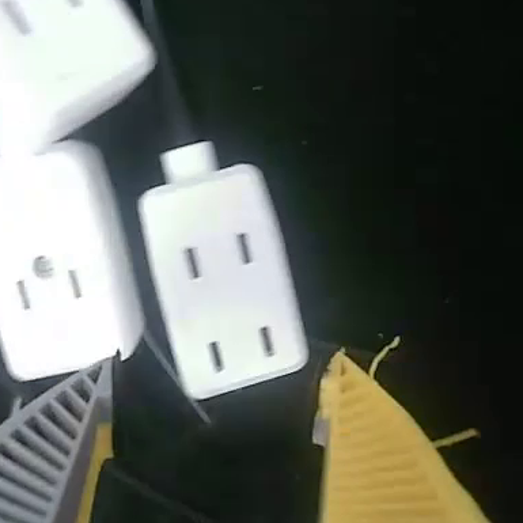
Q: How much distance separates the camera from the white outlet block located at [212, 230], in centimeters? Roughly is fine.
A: About 14 cm.
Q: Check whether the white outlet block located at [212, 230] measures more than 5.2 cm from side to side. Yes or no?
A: no
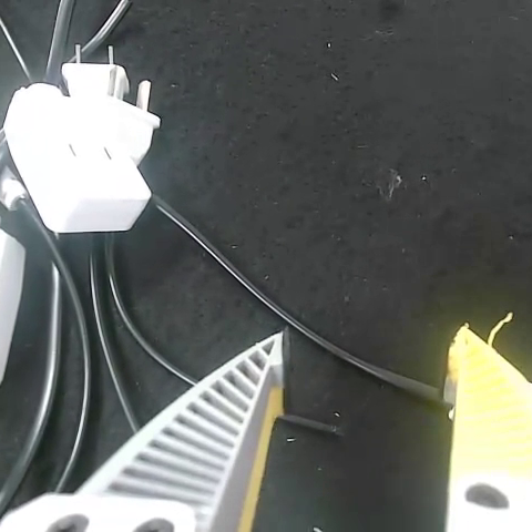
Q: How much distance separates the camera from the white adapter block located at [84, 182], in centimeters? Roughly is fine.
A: About 16 cm.
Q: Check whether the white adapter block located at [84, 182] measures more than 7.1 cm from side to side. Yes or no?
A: no
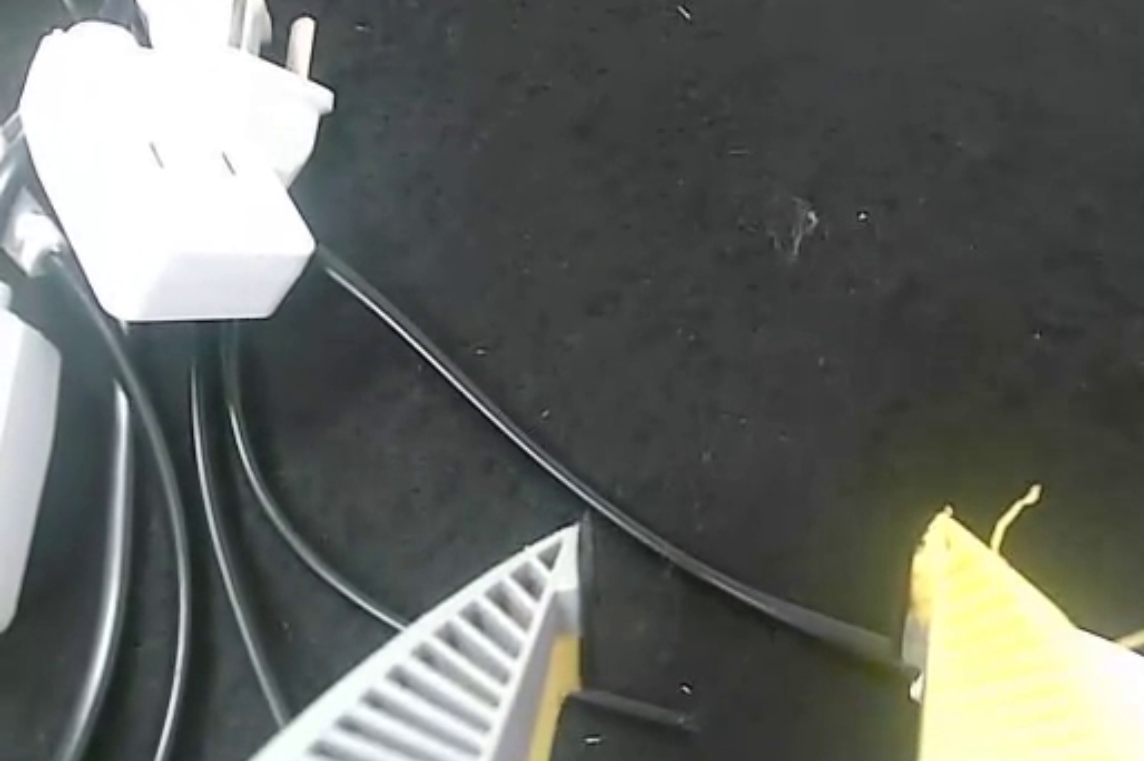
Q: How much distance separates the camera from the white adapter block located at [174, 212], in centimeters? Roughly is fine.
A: About 16 cm.
